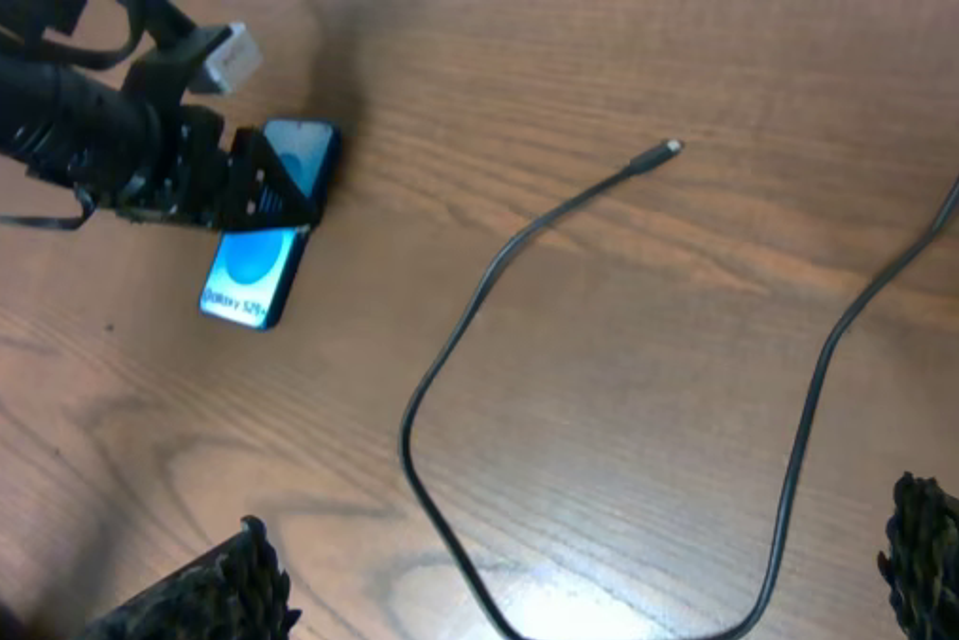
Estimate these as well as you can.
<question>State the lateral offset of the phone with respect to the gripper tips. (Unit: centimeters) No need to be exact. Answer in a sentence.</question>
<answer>Measured sideways from the fingers, the position of the phone is 22cm left.</answer>
